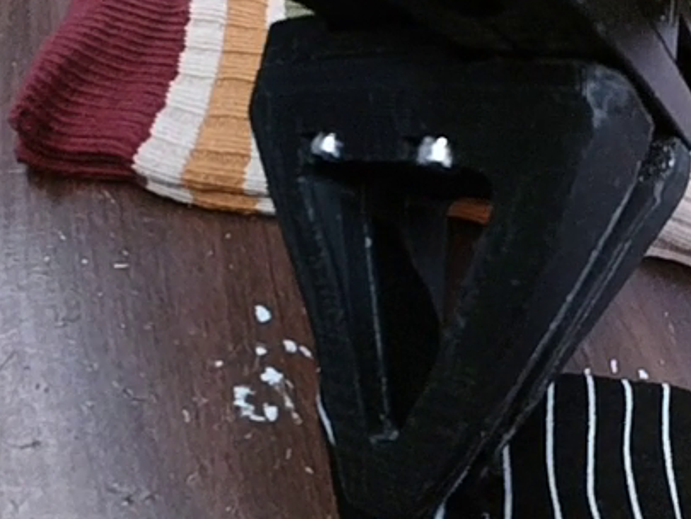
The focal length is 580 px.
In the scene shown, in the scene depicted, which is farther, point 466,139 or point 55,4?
point 55,4

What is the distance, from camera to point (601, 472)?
120mm

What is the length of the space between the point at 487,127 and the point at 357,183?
0.031 m

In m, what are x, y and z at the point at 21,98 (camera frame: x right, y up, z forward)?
(-0.079, 0.038, 0.122)

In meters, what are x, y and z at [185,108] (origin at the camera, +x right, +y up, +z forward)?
(-0.042, 0.039, 0.145)

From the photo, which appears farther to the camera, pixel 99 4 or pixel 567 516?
pixel 99 4

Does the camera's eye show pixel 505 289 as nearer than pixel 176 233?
Yes

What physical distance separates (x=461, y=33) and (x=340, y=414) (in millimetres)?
64

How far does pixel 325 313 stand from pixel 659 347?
0.107 meters

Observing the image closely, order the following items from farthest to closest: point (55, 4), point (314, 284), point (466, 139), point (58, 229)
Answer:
point (55, 4), point (58, 229), point (314, 284), point (466, 139)

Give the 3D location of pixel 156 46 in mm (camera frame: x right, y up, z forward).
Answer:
(-54, 60, 151)

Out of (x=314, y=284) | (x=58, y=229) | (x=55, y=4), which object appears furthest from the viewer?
(x=55, y=4)

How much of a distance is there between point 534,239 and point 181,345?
0.273 feet

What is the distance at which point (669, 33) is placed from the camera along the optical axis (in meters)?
0.071

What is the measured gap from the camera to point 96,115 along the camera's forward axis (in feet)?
0.446

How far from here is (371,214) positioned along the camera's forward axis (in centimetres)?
9.7

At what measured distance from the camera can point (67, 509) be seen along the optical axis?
3.93 inches

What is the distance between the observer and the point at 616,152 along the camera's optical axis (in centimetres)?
6.4

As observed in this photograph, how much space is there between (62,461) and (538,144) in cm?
10.6

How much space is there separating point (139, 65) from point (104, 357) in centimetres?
7.9

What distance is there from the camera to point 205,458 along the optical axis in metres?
0.112

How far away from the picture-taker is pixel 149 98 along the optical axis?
0.143 metres

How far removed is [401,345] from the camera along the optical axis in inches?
3.93
